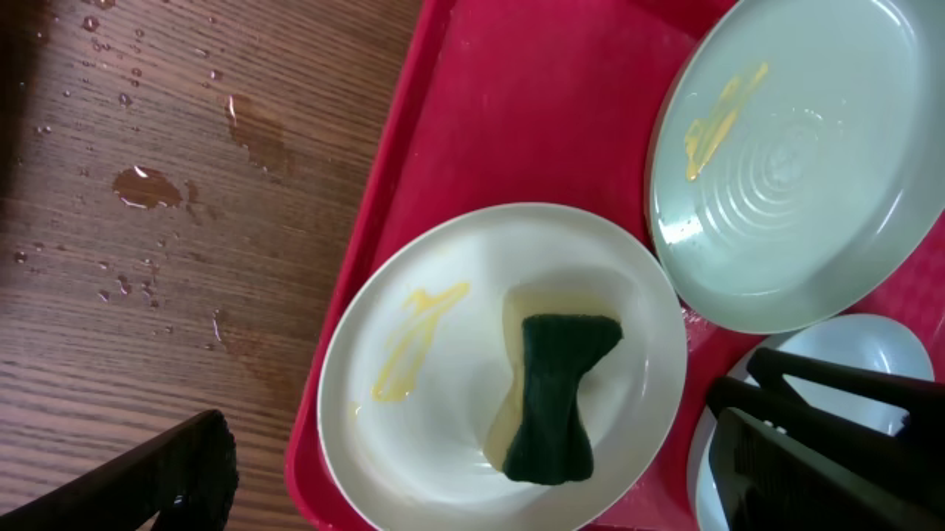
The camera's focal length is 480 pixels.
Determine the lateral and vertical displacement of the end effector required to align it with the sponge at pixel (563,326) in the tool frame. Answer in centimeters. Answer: Right: 4.2 centimeters; down: 5.0 centimeters.
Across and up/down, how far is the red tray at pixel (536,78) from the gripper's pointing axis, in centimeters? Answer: Right: 2.9 centimeters; up: 5.3 centimeters.
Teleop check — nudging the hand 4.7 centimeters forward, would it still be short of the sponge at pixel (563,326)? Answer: Yes.
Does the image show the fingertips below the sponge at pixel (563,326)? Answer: Yes.
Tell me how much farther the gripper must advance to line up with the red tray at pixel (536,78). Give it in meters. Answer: 0.164 meters.
